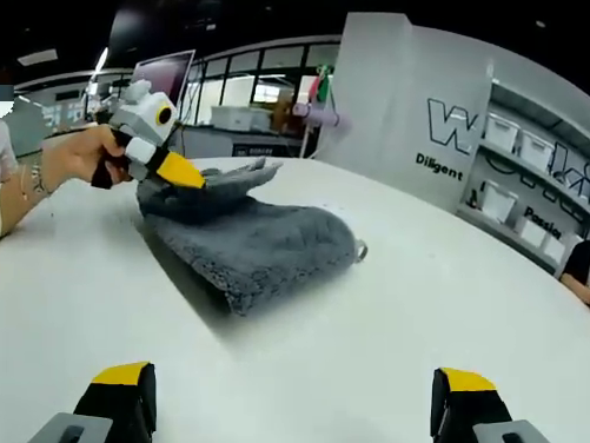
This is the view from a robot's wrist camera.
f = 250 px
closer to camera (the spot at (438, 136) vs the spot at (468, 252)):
the spot at (468, 252)
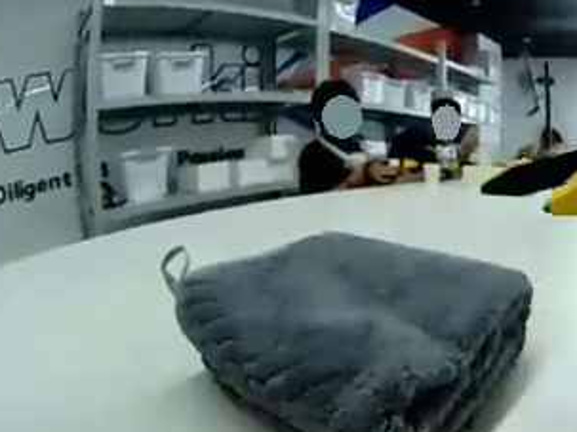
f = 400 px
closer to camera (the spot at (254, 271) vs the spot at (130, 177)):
the spot at (254, 271)
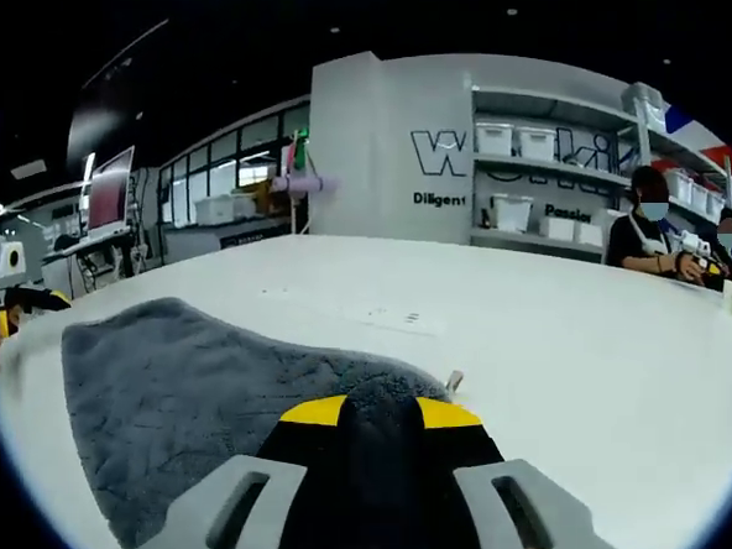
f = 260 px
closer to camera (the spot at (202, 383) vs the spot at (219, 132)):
the spot at (202, 383)
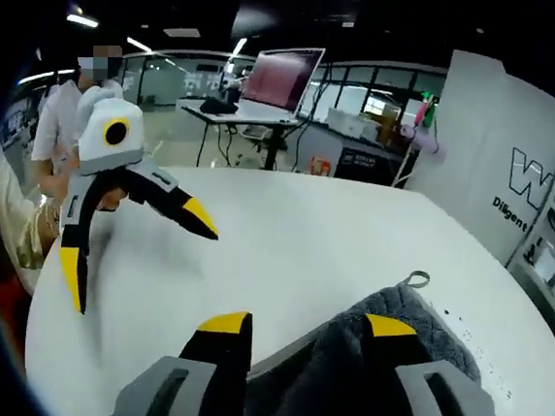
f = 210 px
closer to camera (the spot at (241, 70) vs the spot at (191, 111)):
the spot at (191, 111)
